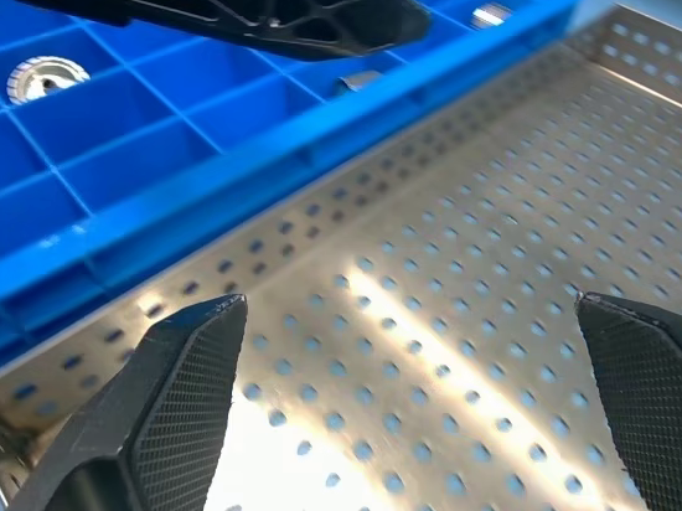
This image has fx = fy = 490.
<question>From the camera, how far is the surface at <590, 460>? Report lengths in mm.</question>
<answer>183</answer>
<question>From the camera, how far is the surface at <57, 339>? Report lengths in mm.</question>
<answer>161</answer>
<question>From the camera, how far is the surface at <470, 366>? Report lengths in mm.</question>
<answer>206</answer>
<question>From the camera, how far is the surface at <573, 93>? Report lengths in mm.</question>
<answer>327</answer>
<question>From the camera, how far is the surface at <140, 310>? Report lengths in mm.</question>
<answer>178</answer>
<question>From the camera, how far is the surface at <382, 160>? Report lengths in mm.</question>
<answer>233</answer>
